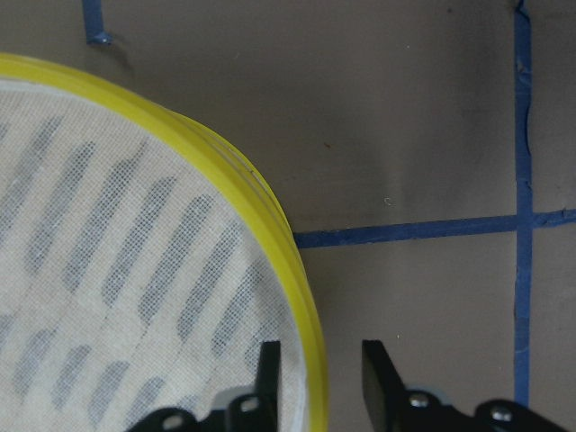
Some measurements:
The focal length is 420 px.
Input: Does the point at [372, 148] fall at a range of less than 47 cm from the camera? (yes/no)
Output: yes
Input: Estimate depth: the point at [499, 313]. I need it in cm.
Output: 26 cm
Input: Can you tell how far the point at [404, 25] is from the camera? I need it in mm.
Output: 236 mm
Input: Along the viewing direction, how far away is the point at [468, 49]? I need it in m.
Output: 0.24 m
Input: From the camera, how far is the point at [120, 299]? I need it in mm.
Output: 160 mm
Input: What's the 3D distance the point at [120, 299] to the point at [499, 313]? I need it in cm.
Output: 22 cm
